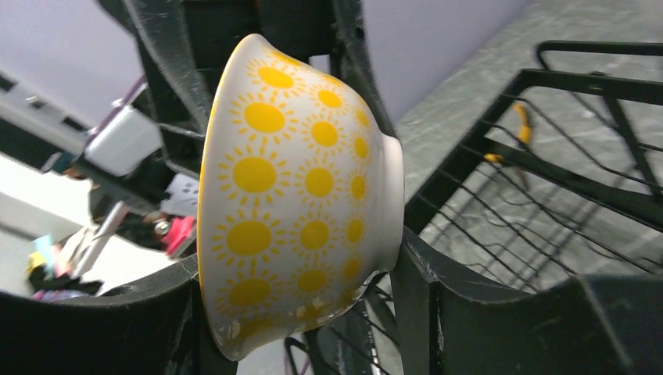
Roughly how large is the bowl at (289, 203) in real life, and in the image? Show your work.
Actual span ≈ 8.4 cm
Opposite edges: (290, 334), (312, 68)
Span in the image = √((312 − 290)² + (334 − 68)²) = 267 px
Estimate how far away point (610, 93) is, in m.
0.200
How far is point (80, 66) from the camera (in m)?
0.681
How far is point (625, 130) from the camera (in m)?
0.222
